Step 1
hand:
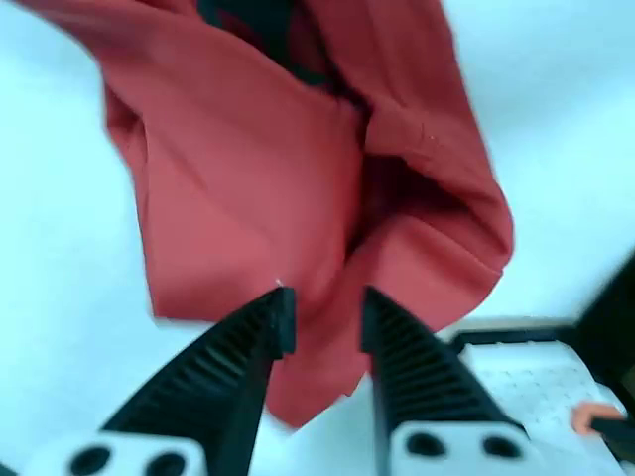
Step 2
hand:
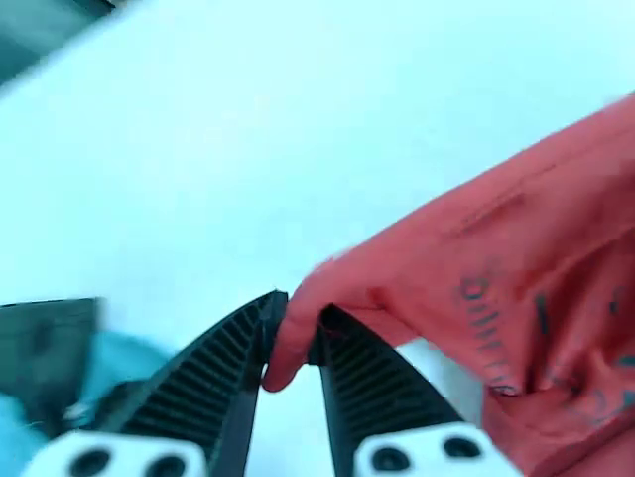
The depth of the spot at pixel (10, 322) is 33.7 centimetres.
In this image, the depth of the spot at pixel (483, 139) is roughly 26.9 centimetres.
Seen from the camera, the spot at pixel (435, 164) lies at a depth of 27.6 centimetres.
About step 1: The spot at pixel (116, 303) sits 23.7 centimetres from the camera.
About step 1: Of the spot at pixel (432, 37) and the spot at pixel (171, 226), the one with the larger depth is the spot at pixel (171, 226).
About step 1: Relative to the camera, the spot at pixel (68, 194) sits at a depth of 21.4 centimetres.
